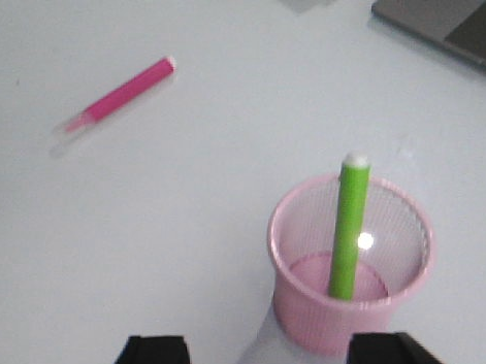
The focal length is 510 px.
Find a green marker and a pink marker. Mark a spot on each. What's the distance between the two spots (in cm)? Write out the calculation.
Green marker: pixel (355, 172), depth ≈ 26.9 cm
Pink marker: pixel (70, 129), depth ≈ 44.7 cm
Offset in the image plane ≈ 22.3 cm
Depth offset = 44.7 - 26.9 = 17.8 cm
Distance = √(offset in the image plane² + depth offset²) = √(22.3² + 17.8²) = 28.5 cm
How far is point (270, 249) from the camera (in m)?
0.269
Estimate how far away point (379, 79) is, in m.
0.472
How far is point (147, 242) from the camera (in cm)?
38.8
